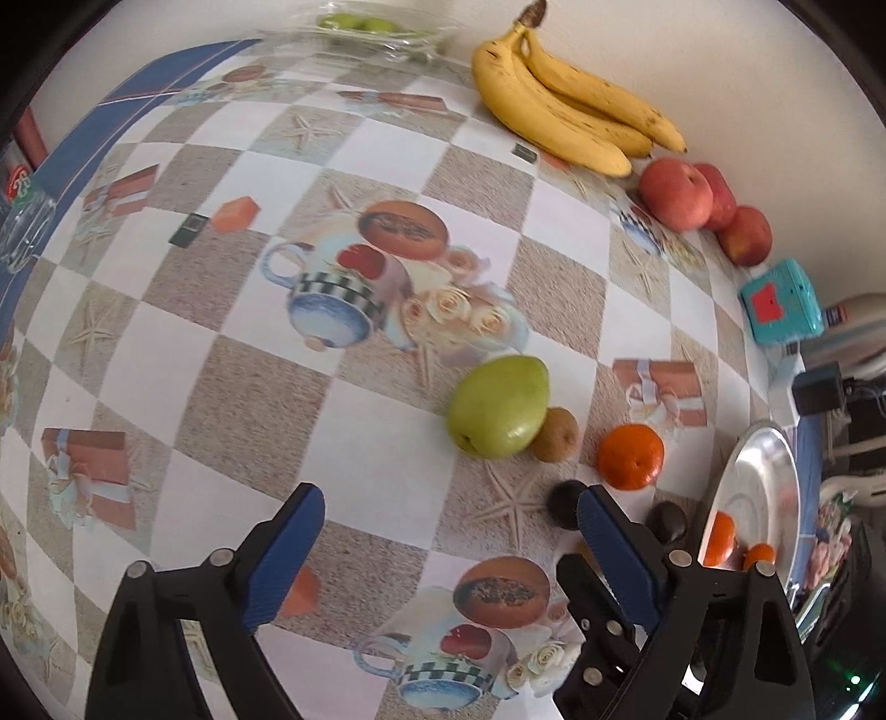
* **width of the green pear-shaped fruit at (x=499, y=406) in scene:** 4.1 centimetres.
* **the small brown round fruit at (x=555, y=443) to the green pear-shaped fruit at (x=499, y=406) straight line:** 3.8 centimetres.
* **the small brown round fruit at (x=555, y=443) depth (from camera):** 14.8 centimetres.
